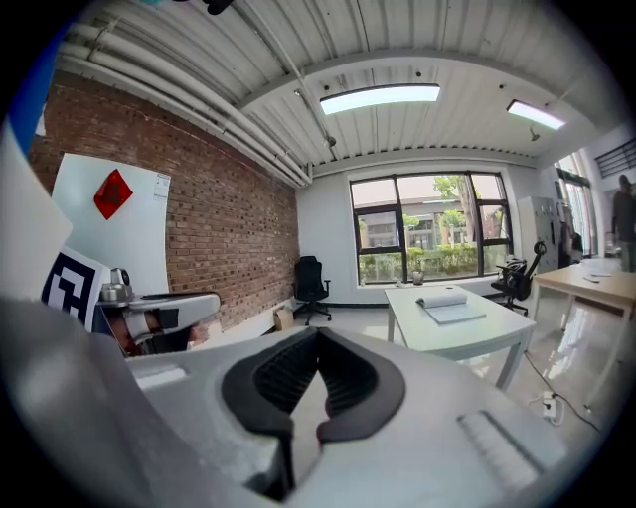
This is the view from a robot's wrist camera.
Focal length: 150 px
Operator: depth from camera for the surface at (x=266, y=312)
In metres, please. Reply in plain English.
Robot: It's about 2.00 metres away.
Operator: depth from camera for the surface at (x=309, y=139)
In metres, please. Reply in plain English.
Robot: It's about 2.05 metres away.
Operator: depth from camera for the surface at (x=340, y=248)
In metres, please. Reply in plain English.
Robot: It's about 2.86 metres away.
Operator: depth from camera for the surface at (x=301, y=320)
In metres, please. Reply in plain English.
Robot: It's about 2.33 metres away.
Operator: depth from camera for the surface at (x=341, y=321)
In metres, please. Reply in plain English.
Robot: It's about 2.23 metres away.
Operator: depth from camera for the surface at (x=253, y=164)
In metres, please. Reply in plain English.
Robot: It's about 1.90 metres away.
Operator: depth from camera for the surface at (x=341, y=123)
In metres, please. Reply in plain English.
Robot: Its depth is about 1.73 metres.
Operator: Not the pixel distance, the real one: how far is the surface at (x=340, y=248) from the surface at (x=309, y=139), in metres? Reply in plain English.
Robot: It's about 1.99 metres.
